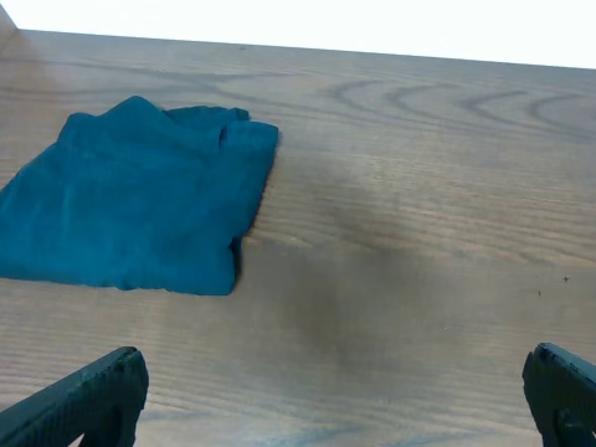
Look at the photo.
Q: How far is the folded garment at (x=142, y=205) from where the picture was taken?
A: 45.0 centimetres
